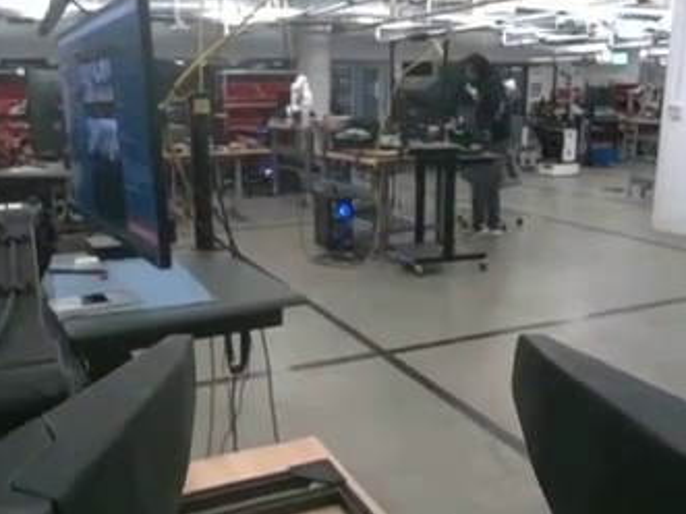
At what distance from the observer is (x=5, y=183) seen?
330.8 cm

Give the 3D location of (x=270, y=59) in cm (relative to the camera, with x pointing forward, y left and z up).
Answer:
(572.7, 63.0, 169.7)

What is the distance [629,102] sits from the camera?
6.324m

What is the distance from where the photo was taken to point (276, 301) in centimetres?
131.5

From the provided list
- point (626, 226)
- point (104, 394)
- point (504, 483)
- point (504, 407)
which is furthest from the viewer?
point (626, 226)

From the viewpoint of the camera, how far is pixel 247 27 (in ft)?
18.400

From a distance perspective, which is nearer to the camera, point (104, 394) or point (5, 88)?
point (104, 394)

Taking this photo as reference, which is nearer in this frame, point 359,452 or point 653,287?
point 359,452

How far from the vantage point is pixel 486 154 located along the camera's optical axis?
541.5 cm

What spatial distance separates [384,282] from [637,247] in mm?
2271

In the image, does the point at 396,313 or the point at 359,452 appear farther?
the point at 396,313

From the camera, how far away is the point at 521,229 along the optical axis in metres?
6.355

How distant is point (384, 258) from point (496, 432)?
293.0 centimetres

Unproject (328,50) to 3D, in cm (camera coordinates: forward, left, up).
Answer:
(570.2, 13.2, 175.0)

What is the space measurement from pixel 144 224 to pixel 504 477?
78.70 inches

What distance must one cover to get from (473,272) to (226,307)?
168.61 inches

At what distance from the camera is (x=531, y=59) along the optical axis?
6059mm

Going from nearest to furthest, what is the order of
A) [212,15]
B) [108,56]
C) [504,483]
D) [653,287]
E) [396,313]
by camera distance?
[108,56]
[504,483]
[396,313]
[653,287]
[212,15]

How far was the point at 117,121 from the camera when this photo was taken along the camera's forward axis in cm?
114.4

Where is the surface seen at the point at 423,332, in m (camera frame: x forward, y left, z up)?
(4.114, -0.476, -0.454)

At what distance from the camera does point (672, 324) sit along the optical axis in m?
4.213

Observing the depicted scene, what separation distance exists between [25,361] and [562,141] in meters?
6.299

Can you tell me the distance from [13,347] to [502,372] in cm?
329.8
